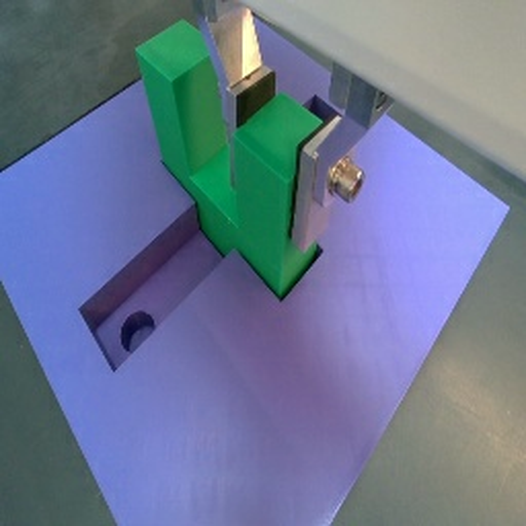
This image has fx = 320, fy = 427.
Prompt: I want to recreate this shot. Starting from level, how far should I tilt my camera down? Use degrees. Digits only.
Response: 57

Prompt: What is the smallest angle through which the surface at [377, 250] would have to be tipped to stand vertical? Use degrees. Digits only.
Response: 89

